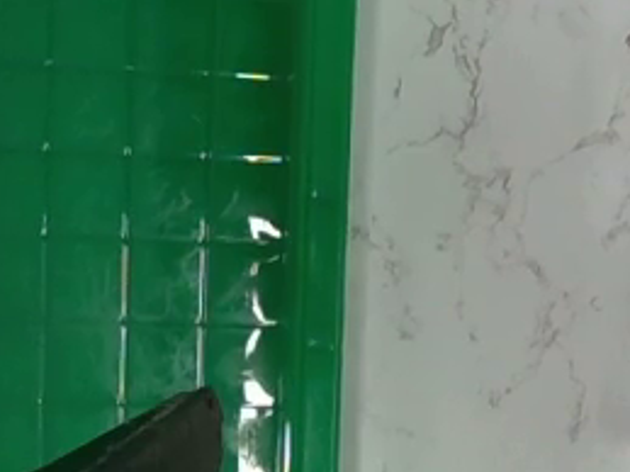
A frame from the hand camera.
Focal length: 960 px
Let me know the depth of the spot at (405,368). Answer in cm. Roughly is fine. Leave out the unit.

33

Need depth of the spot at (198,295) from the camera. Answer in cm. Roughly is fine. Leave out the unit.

33

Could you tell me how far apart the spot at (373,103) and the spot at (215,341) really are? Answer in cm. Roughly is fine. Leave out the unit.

10

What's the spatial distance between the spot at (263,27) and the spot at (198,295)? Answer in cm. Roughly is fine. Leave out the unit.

9

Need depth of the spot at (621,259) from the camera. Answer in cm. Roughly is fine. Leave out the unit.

33

